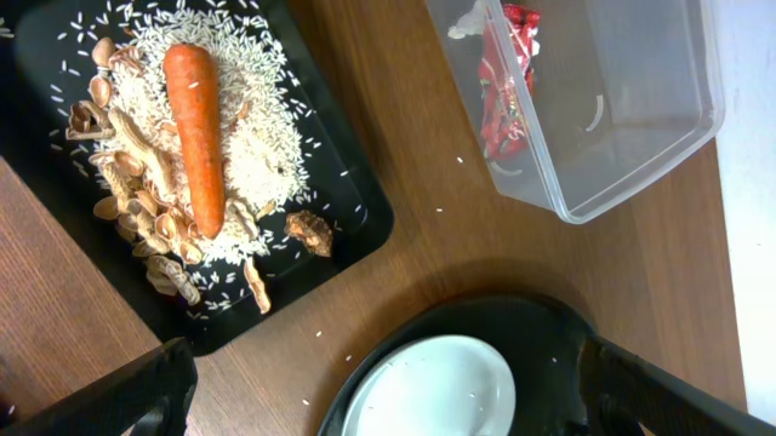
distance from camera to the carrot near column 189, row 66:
25 cm
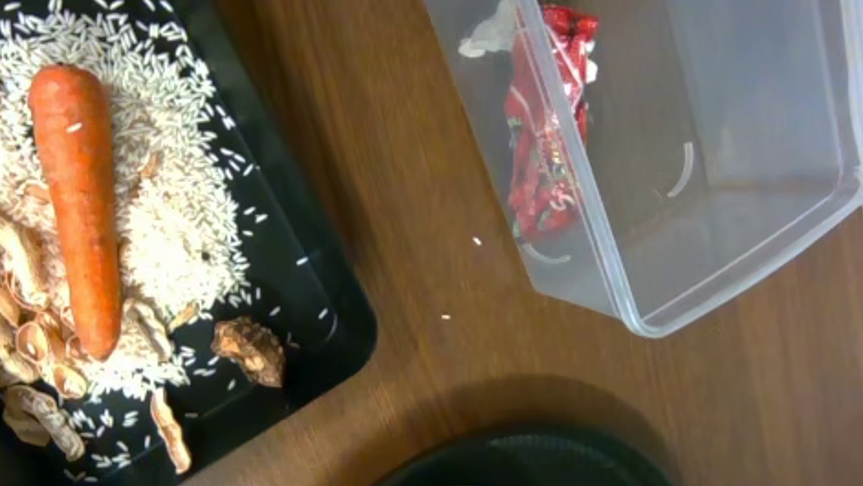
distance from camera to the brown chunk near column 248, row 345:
31 cm
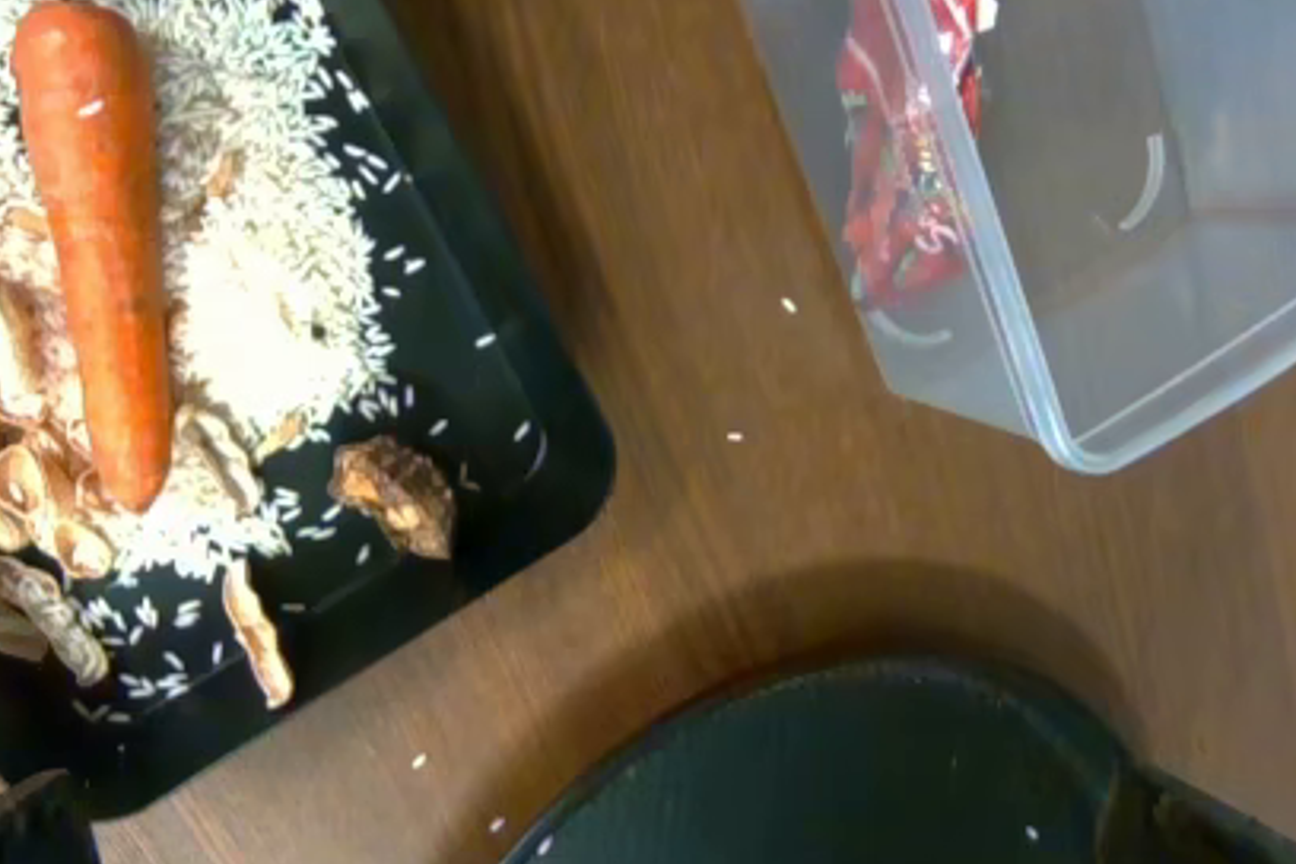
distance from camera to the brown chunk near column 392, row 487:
31 cm
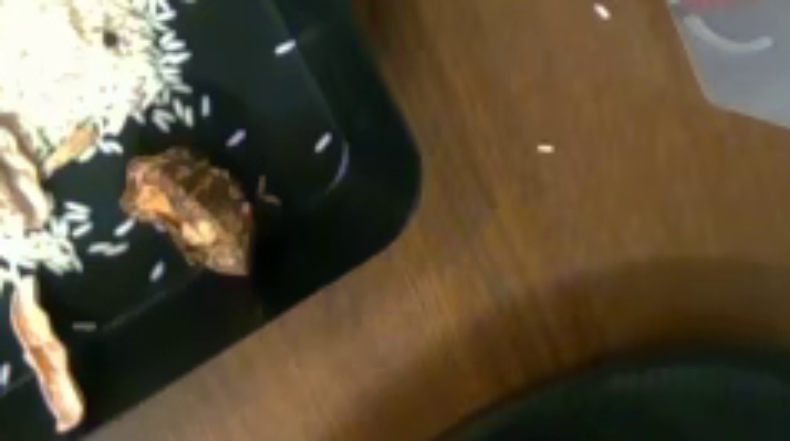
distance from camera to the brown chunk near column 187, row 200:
31 cm
